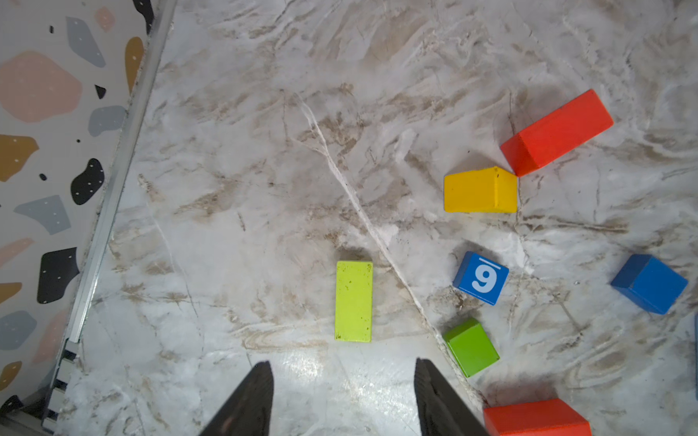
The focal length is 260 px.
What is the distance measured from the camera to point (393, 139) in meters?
0.23

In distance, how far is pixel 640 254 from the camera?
0.21 meters

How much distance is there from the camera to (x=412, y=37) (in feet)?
0.79

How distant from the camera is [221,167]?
247 millimetres

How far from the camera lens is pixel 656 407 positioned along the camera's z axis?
0.20 m

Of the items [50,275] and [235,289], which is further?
[50,275]

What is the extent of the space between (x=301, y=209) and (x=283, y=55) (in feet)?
0.45

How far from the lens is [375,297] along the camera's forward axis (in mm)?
225

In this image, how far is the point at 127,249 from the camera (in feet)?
0.82

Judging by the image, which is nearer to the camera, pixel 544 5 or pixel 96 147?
pixel 544 5

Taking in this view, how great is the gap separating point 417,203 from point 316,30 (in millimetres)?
177

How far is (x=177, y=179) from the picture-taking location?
0.822ft

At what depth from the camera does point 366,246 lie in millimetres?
229

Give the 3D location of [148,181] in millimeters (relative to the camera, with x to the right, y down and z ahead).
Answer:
(-194, -33, 253)

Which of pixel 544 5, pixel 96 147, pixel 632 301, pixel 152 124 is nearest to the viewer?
pixel 632 301

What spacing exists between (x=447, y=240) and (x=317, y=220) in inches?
4.49

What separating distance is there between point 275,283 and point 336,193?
9.3cm

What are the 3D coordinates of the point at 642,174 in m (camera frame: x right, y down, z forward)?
(0.235, -0.033, 0.214)

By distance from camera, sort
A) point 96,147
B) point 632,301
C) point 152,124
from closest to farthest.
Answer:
1. point 632,301
2. point 152,124
3. point 96,147

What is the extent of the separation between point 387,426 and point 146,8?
482 millimetres

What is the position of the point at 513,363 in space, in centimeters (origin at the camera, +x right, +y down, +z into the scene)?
(13.4, 11.1, 21.1)

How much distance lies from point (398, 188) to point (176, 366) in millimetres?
255

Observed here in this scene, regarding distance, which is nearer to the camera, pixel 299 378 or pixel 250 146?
pixel 299 378
